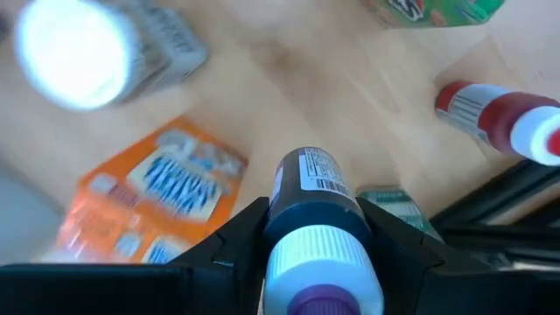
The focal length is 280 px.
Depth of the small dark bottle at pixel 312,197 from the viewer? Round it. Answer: 8 centimetres
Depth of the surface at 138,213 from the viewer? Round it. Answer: 13 centimetres
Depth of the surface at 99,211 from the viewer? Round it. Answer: 13 centimetres
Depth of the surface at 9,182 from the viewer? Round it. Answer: 25 centimetres
